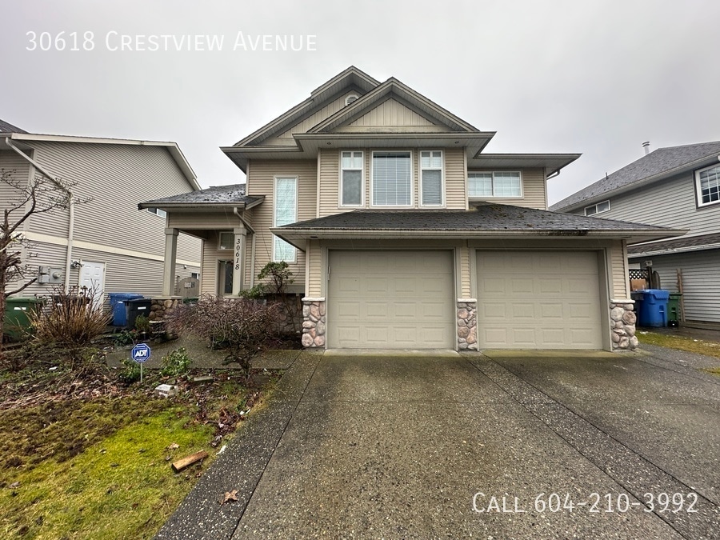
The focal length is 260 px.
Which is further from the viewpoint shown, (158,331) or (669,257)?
(669,257)

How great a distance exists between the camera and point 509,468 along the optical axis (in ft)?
7.43

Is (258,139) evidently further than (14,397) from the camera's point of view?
Yes

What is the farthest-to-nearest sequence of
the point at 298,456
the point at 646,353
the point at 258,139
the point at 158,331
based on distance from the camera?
1. the point at 258,139
2. the point at 158,331
3. the point at 646,353
4. the point at 298,456

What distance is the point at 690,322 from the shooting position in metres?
9.72

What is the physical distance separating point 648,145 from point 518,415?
20187mm

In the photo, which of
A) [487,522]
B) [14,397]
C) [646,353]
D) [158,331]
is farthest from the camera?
[158,331]

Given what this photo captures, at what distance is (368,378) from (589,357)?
472 centimetres

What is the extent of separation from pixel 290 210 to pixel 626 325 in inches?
366

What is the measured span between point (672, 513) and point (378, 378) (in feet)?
10.2

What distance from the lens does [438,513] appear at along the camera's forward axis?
183 cm

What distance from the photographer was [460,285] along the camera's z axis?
237 inches

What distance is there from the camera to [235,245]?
321 inches

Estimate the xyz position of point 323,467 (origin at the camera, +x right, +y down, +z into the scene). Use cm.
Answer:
(-31, 170, 228)

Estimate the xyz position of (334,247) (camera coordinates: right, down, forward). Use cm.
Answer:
(-59, -52, 617)

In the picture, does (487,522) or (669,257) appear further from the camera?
(669,257)

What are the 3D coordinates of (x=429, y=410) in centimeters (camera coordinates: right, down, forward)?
(85, 173, 326)

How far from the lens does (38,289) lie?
8.35 m

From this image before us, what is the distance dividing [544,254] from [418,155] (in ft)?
13.1

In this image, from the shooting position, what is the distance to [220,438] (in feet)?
8.89

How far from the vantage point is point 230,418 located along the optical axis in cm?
308

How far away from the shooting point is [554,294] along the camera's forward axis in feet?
19.9

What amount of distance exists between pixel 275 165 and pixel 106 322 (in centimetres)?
629
